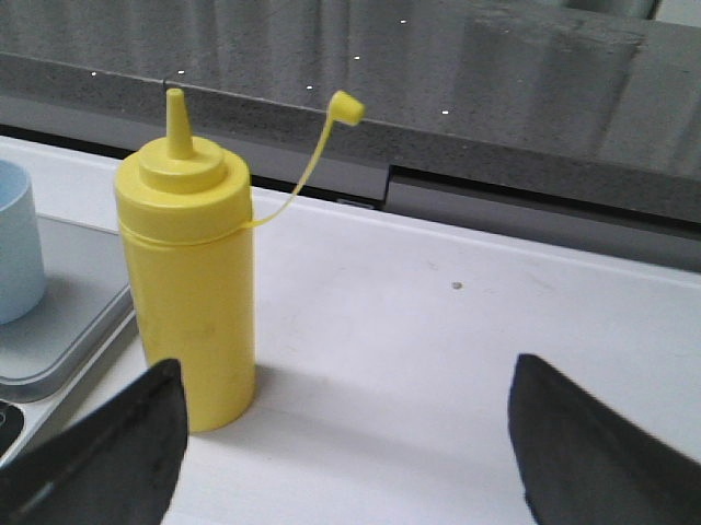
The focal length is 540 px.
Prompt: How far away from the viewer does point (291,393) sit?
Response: About 14.0 inches.

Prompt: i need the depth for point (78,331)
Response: About 13.2 inches.

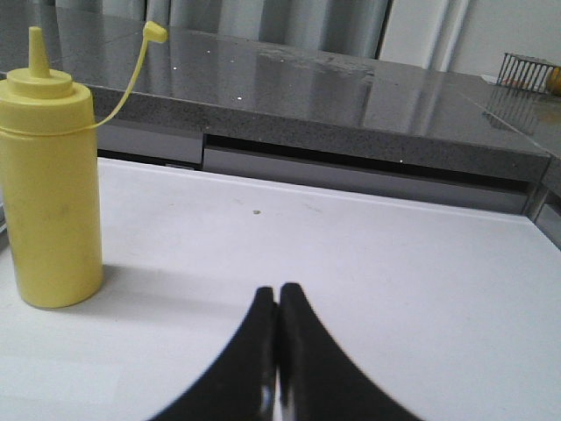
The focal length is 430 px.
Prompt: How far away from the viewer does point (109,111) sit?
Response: About 21.5 inches.

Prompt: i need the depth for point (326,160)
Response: About 23.9 inches.

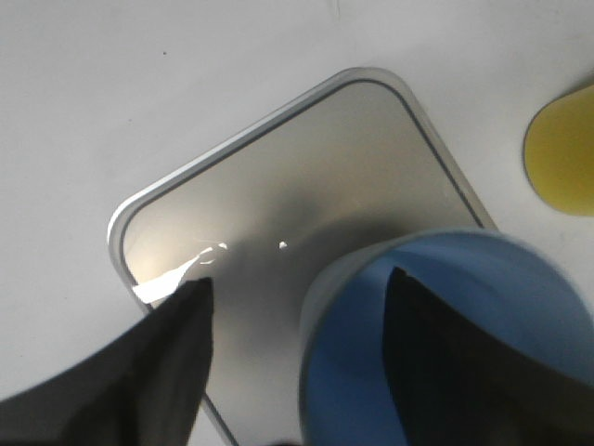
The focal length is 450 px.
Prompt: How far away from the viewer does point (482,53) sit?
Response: About 8.7 inches.

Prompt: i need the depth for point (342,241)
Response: About 7.2 inches.

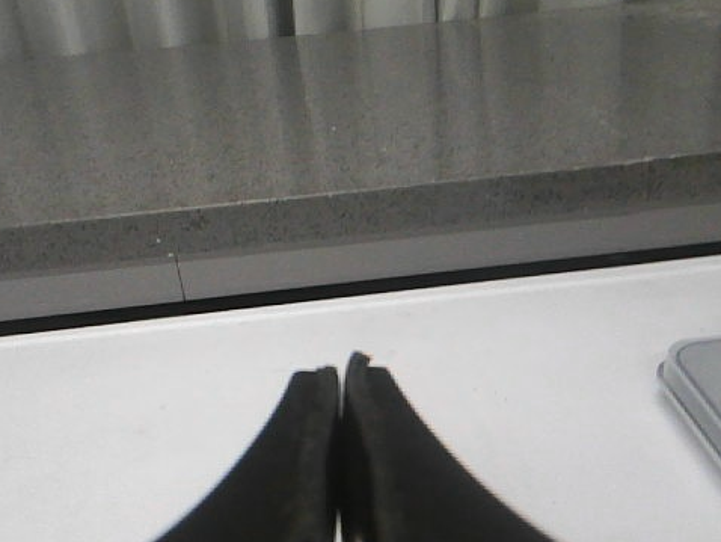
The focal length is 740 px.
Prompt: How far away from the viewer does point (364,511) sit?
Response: About 3.5 inches.

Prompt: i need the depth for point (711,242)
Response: About 24.8 inches.

